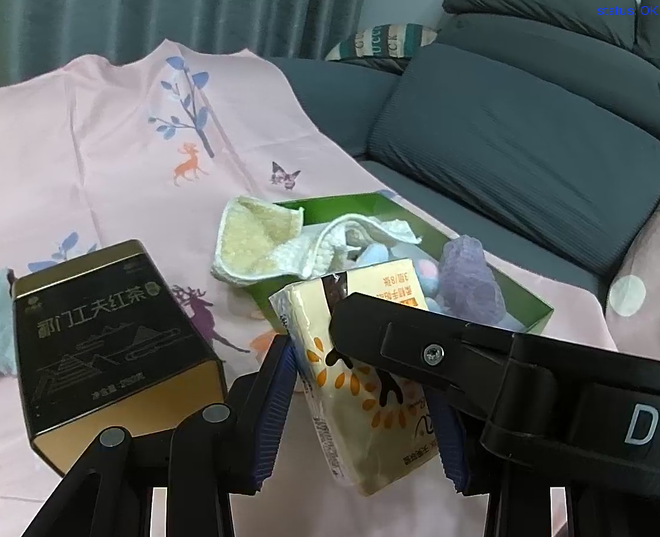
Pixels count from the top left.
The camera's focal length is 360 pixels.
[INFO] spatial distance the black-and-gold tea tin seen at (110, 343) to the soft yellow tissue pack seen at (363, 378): 14.9 cm
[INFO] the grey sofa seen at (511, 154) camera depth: 62.3 cm
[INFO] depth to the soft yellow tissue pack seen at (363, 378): 10.8 cm
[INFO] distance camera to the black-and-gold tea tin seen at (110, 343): 17.4 cm
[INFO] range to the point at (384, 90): 89.4 cm
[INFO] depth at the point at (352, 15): 117.0 cm
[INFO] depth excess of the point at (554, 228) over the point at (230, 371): 30.1 cm
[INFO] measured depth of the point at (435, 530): 18.3 cm
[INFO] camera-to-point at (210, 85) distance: 56.9 cm
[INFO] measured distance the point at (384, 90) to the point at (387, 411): 95.3 cm
